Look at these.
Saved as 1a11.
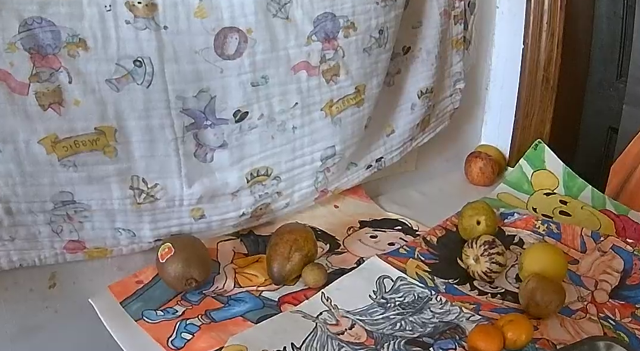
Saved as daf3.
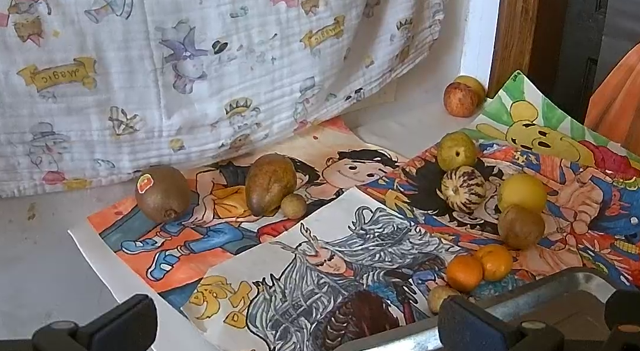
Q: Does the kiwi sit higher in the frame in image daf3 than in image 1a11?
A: yes
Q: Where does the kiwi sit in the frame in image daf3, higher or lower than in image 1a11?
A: higher
